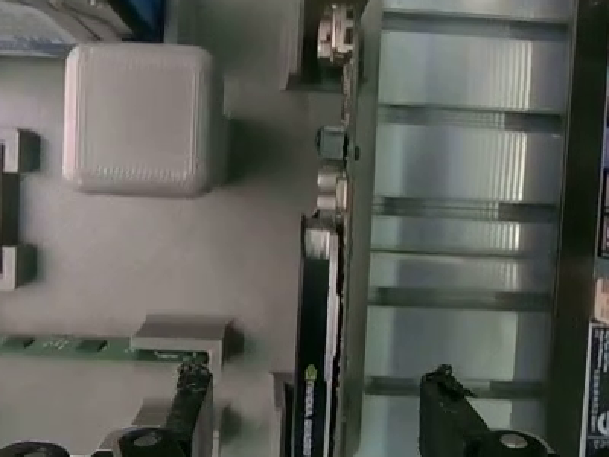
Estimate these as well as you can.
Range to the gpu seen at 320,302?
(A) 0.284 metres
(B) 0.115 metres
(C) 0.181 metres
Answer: (C) 0.181 metres
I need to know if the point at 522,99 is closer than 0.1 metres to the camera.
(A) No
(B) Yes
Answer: (A) No
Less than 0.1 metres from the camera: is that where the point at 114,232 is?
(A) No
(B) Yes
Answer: (A) No
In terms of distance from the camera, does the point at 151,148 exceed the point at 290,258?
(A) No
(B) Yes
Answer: (A) No
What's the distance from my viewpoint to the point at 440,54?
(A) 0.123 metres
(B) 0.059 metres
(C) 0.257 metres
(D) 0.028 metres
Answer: (C) 0.257 metres
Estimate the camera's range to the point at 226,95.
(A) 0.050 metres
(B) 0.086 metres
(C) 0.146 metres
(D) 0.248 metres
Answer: (D) 0.248 metres
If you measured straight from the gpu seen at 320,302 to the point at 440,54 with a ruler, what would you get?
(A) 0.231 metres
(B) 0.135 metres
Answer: (B) 0.135 metres
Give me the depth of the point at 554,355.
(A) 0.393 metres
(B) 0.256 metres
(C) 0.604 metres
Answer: (B) 0.256 metres
